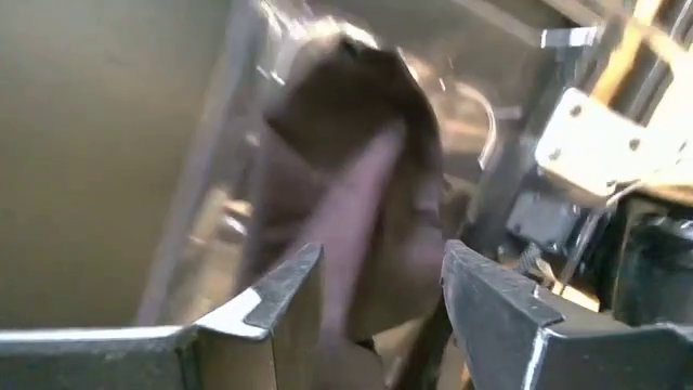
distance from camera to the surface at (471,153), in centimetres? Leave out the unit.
24.0

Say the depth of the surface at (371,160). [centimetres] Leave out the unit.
20.2

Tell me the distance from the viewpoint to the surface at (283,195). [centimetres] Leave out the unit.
19.6

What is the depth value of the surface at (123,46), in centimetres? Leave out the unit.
18.0

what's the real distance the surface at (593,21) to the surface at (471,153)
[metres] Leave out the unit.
0.123

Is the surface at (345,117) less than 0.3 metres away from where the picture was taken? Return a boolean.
true

